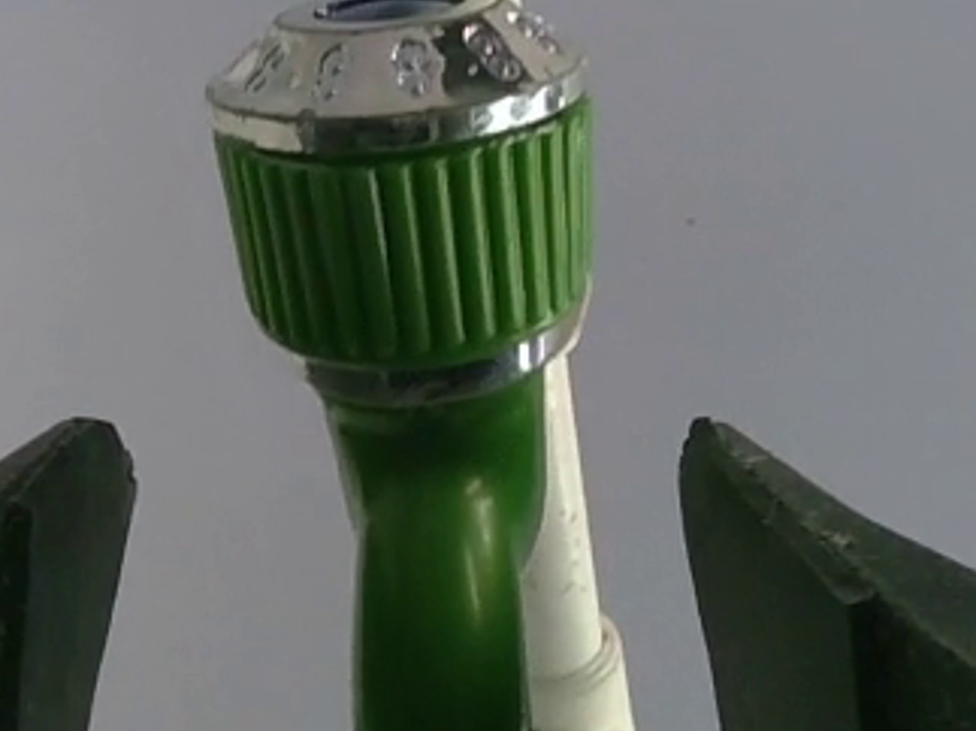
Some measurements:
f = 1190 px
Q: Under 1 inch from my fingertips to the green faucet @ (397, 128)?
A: No.
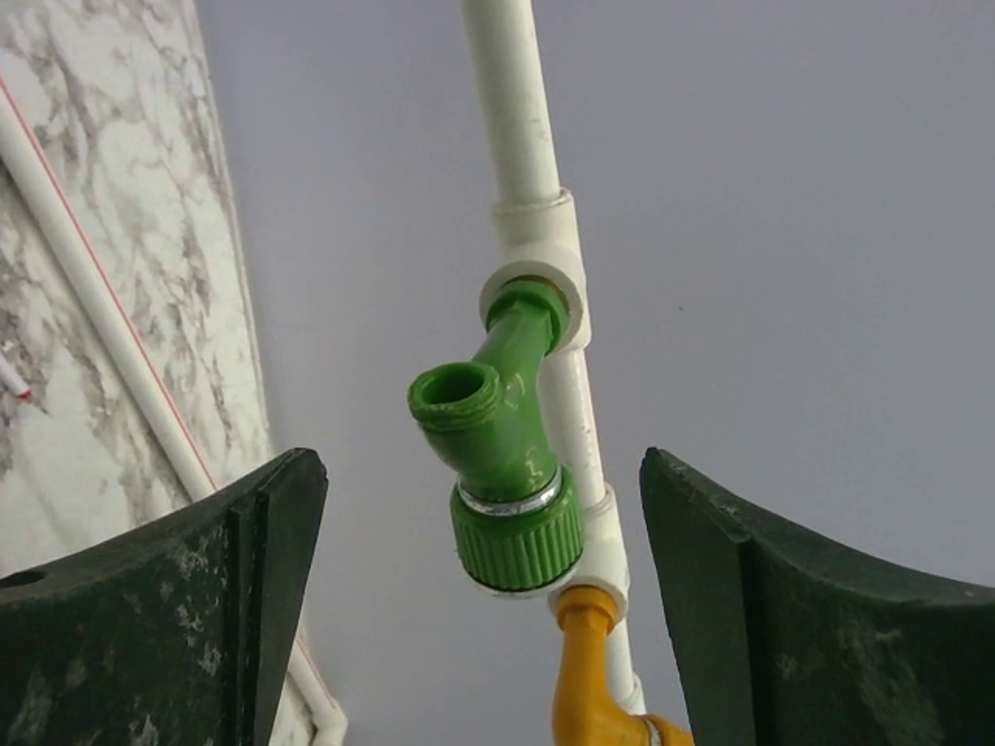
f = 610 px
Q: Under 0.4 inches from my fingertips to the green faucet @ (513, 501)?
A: No.
